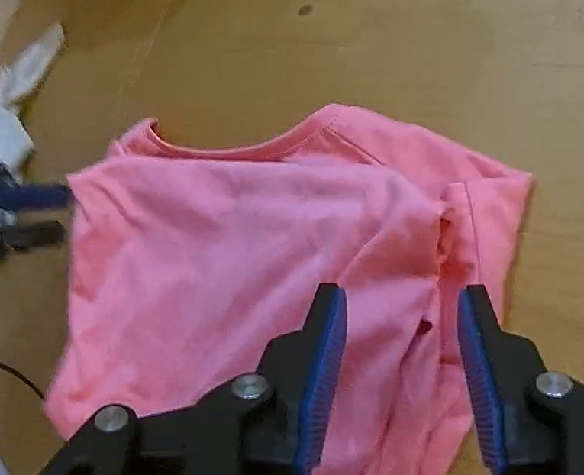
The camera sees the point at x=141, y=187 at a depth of 0.22 m.
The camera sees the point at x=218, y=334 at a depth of 0.18 m.
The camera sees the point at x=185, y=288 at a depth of 0.20 m.
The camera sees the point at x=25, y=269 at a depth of 0.37 m.
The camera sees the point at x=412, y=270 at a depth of 0.15 m.
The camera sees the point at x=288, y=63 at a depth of 0.22 m.
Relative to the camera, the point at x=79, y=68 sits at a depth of 0.39 m.
